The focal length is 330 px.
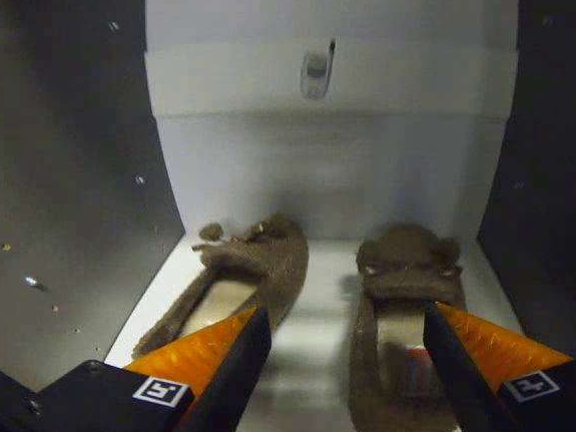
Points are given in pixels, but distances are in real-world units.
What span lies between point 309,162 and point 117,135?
18.0cm

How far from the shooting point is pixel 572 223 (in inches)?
6.07

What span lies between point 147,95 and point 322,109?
0.172 meters

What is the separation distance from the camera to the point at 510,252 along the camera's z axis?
246 millimetres

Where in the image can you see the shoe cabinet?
[30,134]

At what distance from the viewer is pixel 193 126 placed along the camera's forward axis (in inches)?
11.82

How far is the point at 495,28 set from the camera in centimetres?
18.9

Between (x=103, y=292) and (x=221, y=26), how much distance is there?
271 mm

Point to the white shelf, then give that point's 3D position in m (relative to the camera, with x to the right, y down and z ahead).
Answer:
[311,365], at (0.012, 0.128, 0.221)

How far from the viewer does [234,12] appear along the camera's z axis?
0.223 m

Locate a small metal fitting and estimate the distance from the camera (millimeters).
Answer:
(317, 71), 248 millimeters

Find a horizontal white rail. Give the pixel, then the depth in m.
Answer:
[220,79], 0.265 m

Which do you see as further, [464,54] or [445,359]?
[464,54]

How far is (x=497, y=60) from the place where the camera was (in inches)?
8.15

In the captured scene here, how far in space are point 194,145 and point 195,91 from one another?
63 millimetres

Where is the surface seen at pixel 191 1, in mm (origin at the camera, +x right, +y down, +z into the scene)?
(-96, -206, 220)

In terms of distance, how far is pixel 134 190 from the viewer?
0.284 metres

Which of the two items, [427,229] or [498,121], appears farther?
[427,229]

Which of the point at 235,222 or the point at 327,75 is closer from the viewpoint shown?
the point at 327,75

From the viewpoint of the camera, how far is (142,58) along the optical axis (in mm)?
256

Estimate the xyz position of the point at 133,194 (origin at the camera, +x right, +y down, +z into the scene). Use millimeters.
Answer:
(-145, -18, 284)
